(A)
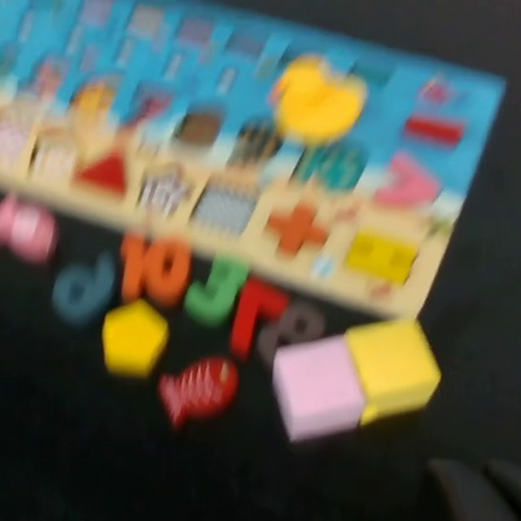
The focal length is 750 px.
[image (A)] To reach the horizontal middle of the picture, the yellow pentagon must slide right.
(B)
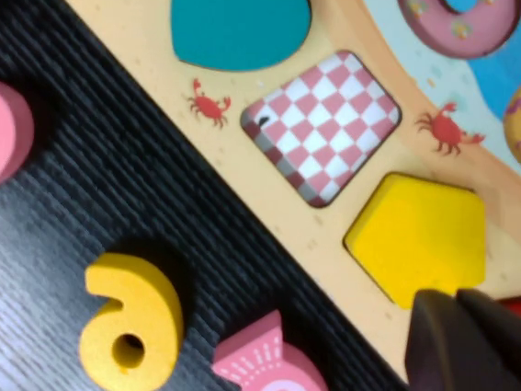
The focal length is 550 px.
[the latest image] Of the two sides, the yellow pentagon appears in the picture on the right.
